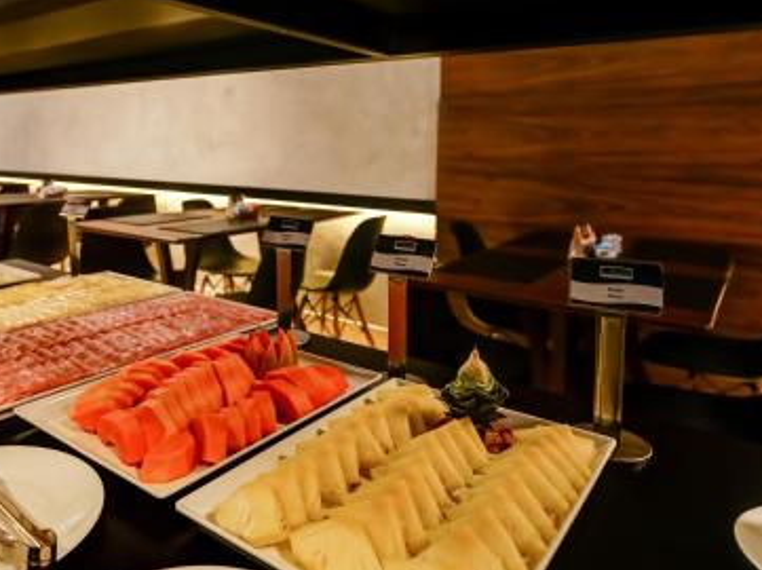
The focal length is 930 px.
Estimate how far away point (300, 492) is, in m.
0.935
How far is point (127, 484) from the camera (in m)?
1.055
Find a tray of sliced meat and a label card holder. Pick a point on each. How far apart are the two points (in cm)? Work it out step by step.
Tray of sliced meat: at (72, 351), depth ≈ 143.7 cm
Label card holder: at (617, 283), depth ≈ 104.2 cm
Difference across the image ≈ 69.3 cm
Depth difference = 143.7 - 104.2 = 39.5 cm
Distance = √(difference across the image² + depth difference²) = √(69.3² + 39.5²) = 79.8 cm
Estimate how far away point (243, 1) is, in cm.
97.2
